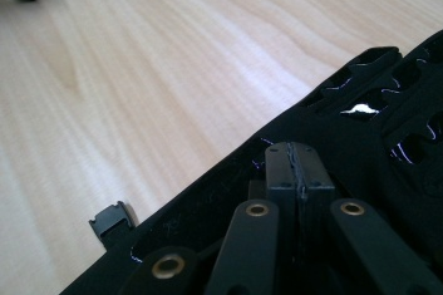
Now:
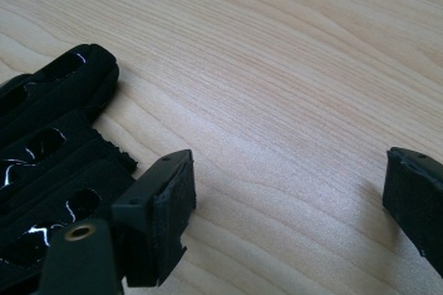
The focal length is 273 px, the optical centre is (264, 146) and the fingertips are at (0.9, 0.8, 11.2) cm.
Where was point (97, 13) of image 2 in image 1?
[376, 6]
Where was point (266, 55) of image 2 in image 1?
out of view
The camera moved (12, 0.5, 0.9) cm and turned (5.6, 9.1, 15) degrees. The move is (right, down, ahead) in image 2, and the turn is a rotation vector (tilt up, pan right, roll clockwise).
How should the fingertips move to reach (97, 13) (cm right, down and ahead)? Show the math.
In image 1: (376, 6)
Lens distortion: small
With the camera's turn undone = (376, 6) rotated by (-5.6, -9.1, -15) degrees = (292, 26)
Shift in x = 292 - 97 = 195 px
Pixels from centre = 292 - 264 = 28 px
Depth = (focal length · move right - pixels from centre · move ahead) / shift = (273 · 12 - 28 · 0.9) / 195 = (3276 - 25.2) / 195 = 3250.8 / 195 = 16.7 cm
Right of the camera ≈ -10.4 cm
Down from the camera ≈ -8.2 cm
Offset = (right, down, depth) - fingertips = (-10.4, -8.2, 16.7) - (0.9, 0.8, 11.2) = (-11.3, -9.0, 5.5) cm
Would the fingertips close on that exact spot? no
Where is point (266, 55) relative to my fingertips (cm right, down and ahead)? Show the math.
In image 1: out of view, so can't triangulate
Depth by eye ≈ 14.7 cm
Right of the camera = (x - centre x) · depth / focal length = (266 - 264) · 14.7 / 273 = 0.1 cm
Down from the camera = (y - centre y) · depth / focal length = (55 - 146) · 14.7 / 273 = -4.9 cm
Offset = (right, down, depth) - fingertips = (0.1, -4.9, 14.7) - (0.9, 0.8, 11.2) = (-0.8, -5.7, 3.5) cm
Would the fingertips close on that exact spot? no
